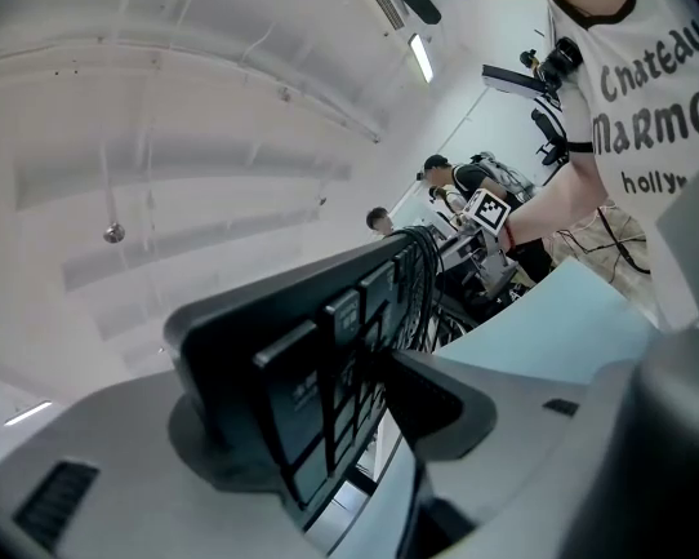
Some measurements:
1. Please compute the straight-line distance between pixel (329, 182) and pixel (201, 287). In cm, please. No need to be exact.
373 centimetres
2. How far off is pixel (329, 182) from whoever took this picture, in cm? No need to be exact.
423 centimetres
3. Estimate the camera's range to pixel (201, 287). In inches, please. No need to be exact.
139 inches
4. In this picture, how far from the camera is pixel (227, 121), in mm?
1588 millimetres
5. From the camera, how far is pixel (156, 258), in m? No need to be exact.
2.19 metres
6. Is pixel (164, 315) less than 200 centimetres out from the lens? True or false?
false
